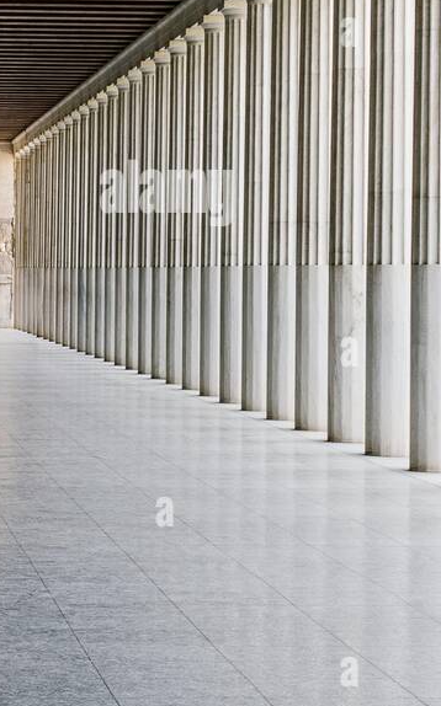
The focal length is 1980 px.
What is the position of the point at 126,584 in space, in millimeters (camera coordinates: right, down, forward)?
(-614, 1508, 12958)

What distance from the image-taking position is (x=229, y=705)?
30.7 ft

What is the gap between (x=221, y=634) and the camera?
1124 cm

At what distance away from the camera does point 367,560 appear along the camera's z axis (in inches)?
571

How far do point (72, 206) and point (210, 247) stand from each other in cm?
2364

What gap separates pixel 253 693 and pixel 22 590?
3230 millimetres

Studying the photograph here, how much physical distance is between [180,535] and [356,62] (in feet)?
39.1

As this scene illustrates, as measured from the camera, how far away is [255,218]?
1336 inches

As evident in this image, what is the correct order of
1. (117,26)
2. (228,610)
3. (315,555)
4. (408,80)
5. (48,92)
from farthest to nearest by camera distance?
(48,92) → (117,26) → (408,80) → (315,555) → (228,610)

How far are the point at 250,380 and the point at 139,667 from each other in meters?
22.5

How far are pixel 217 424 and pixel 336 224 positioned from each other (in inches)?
148

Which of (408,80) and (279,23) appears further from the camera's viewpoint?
(279,23)

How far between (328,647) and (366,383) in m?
14.1

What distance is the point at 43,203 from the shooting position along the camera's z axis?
6874cm

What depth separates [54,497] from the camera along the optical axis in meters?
18.0

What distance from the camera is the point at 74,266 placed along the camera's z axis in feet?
196

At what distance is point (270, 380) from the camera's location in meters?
30.4

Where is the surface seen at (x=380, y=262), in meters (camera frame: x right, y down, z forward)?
(1.96, -1.11, 24.37)

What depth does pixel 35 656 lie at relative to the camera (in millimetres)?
10417

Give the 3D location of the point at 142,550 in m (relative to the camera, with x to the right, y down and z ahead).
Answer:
(-0.57, 1.45, 14.60)

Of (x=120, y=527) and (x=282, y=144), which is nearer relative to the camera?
(x=120, y=527)

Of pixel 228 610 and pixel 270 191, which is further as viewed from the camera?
pixel 270 191

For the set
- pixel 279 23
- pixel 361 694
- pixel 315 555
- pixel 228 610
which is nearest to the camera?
pixel 361 694
